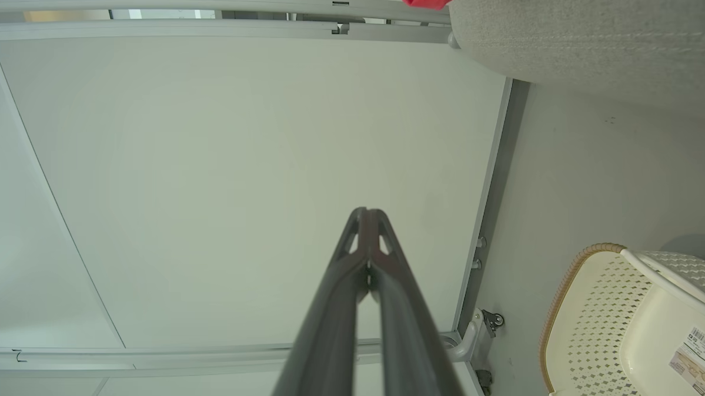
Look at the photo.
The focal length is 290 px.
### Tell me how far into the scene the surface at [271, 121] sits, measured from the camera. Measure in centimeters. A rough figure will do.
70 cm

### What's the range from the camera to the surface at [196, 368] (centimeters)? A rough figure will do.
97 cm

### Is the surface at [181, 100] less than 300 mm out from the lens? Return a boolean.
false

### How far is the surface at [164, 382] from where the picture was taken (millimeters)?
924 mm

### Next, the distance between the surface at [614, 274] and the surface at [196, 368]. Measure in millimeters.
1166 mm

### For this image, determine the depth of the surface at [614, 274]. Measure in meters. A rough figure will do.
0.39 m

